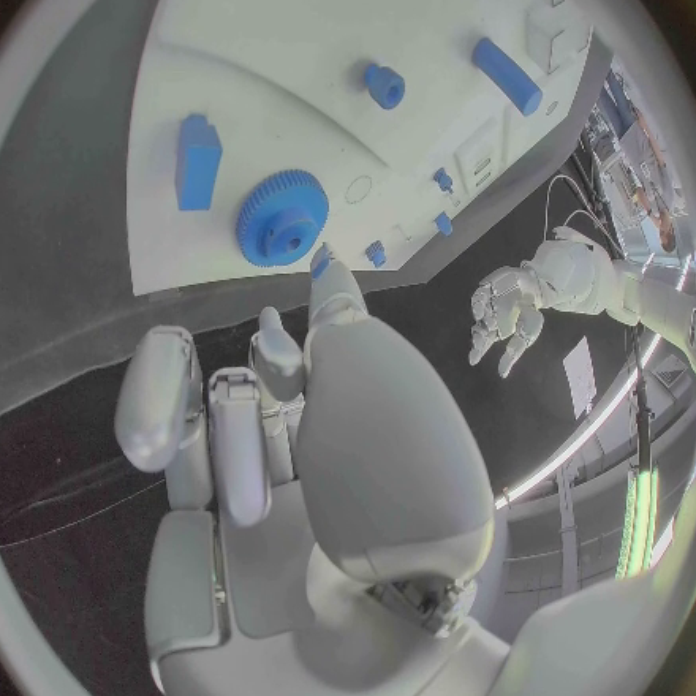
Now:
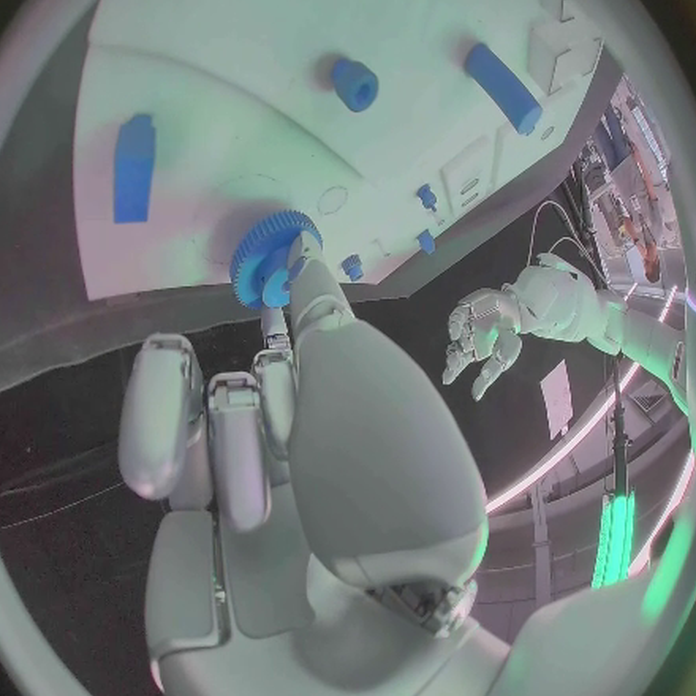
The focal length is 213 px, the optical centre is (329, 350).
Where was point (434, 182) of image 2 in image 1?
[449, 166]
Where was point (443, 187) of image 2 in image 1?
[458, 169]
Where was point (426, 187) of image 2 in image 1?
[442, 171]
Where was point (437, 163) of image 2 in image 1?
[451, 147]
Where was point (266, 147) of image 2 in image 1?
[303, 145]
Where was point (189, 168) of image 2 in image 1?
[235, 166]
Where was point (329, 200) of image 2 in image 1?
[356, 189]
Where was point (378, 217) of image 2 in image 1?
[399, 203]
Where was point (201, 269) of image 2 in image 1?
[240, 262]
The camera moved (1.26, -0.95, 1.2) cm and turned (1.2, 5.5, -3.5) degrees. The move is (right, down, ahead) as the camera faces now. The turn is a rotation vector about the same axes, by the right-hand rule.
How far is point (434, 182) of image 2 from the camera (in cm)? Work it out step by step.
In image 1: (449, 166)
Lens distortion: too large to triangulate
Depth by eye ≈ 16.8 cm
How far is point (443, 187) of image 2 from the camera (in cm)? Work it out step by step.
In image 1: (458, 169)
Lens distortion: too large to triangulate
Depth by eye ≈ 17.9 cm
